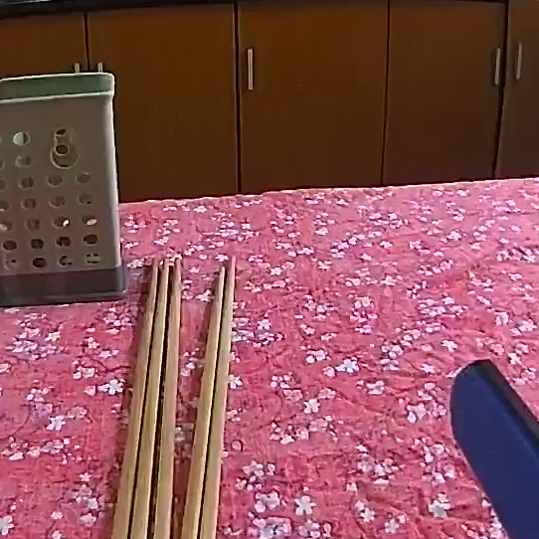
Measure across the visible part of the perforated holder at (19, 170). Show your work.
Real size ≈ 15.5 cm
Edge pixels: (7, 79), (21, 304)
Size in the image = √((21 − 7)² + (304 − 79)²) = 225 px
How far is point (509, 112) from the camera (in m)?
1.669
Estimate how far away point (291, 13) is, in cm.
151.3
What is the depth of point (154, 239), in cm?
49.2
